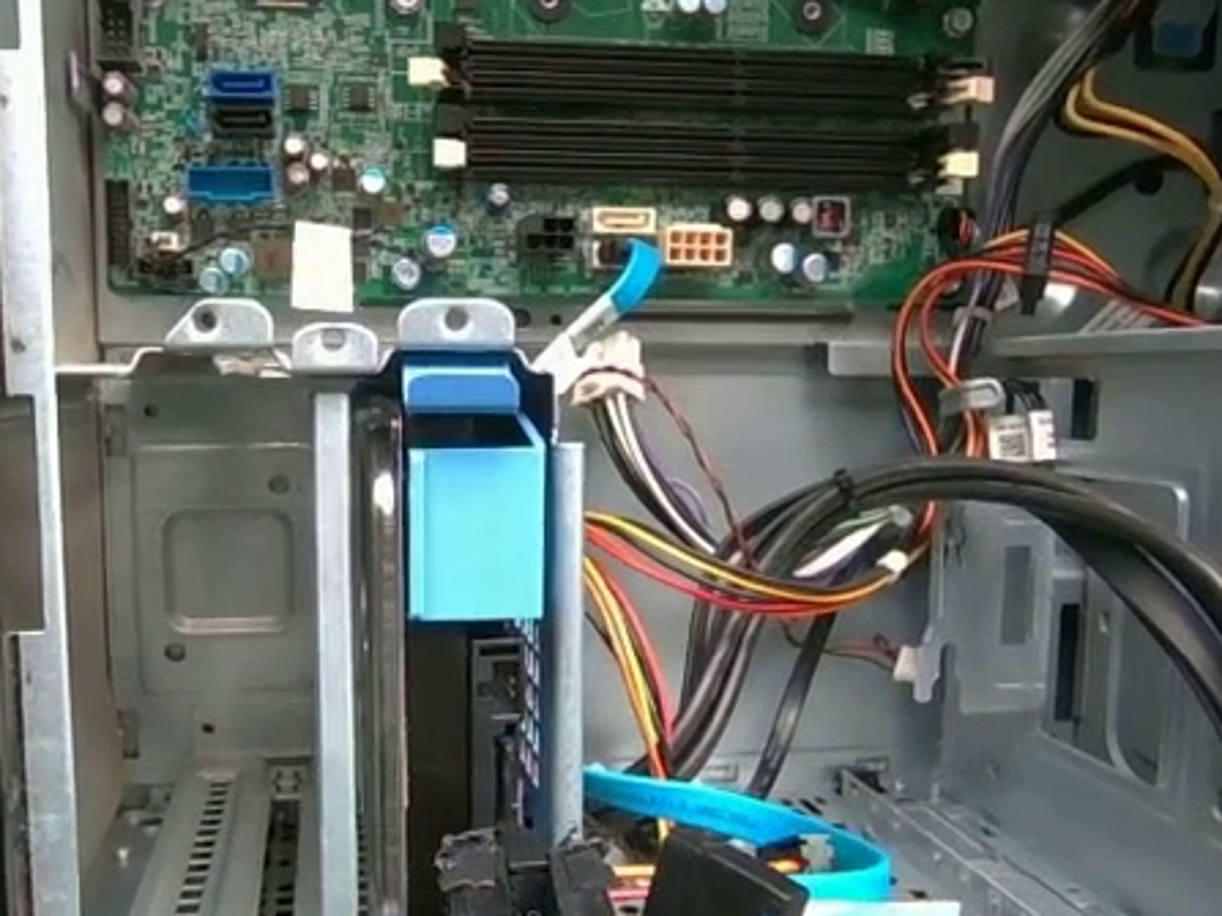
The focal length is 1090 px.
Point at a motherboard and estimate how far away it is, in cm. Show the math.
Pixel: (479, 56)
Edge pixels: (94, 65), (969, 65)
Span in the image = 969 - 94 = 875 px
Physical span ≈ 23.5 cm
Depth = focal length × physical span / span in the image = 1090 × 23.5 / 875 = 29.3 cm
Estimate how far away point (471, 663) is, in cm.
16.9
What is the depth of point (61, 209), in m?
0.248
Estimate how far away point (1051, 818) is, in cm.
28.5
